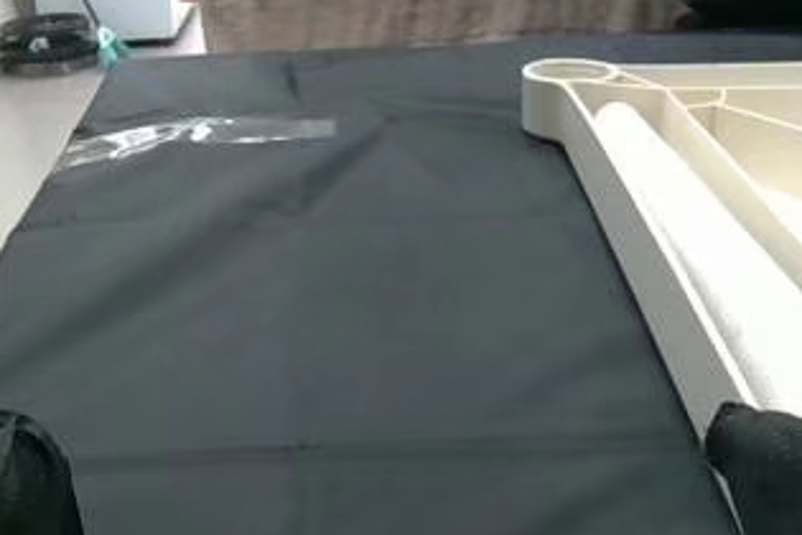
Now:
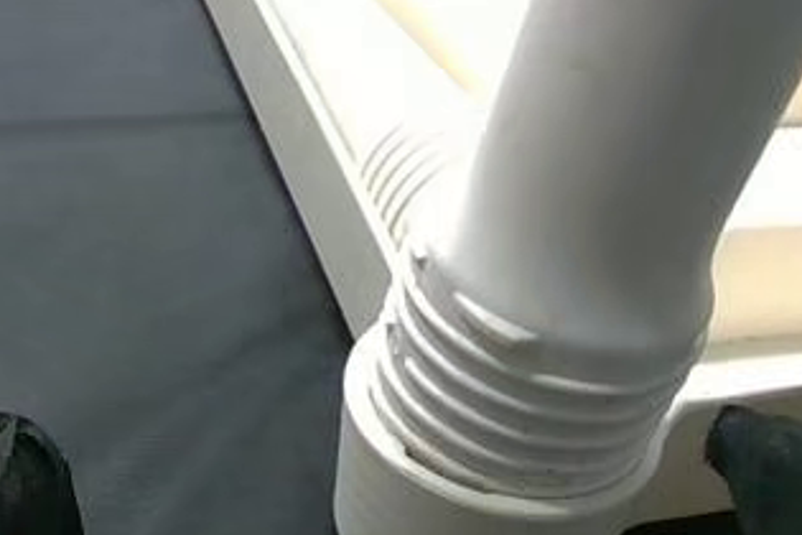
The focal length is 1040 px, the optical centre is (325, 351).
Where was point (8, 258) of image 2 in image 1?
out of view
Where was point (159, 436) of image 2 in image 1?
out of view
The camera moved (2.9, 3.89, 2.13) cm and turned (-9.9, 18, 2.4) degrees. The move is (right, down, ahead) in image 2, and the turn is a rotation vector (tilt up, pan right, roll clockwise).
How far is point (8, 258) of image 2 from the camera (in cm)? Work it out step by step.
Match in image 1: out of view, so can't triangulate
Depth by eye ≈ 25.5 cm
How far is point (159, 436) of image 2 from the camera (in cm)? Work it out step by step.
Match in image 1: out of view, so can't triangulate
Depth by eye ≈ 21.0 cm
